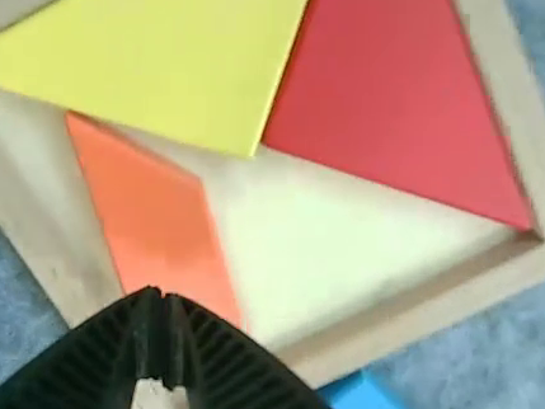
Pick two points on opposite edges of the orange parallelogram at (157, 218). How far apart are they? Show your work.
Physical span ≈ 2.5 cm
Endpoints: (104, 237), (206, 202)
Apparent span = √((206 - 104)² + (237 - 202)²) = 108 px
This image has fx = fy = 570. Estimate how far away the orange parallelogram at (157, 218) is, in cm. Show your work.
Depth = focal length × physical span / apparent span = 570 × 2.5 / 108 = 13.2 cm
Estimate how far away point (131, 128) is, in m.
0.128
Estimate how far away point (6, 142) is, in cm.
12.7
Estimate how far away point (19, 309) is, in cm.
14.4
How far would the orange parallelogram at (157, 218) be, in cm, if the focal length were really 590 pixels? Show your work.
Depth = focal length × physical span / apparent span = 590 × 2.5 / 108 = 13.7 cm
